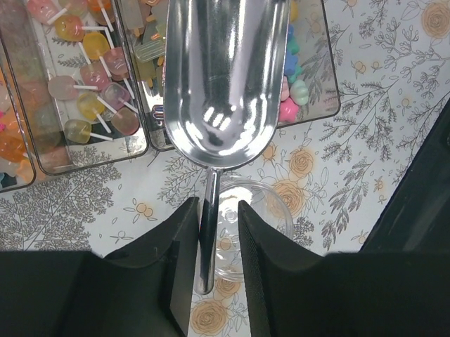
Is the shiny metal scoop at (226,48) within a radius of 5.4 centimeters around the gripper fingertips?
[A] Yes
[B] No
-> B
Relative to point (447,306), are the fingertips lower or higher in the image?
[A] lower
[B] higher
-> B
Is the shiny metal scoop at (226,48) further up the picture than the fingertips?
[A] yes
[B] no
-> A
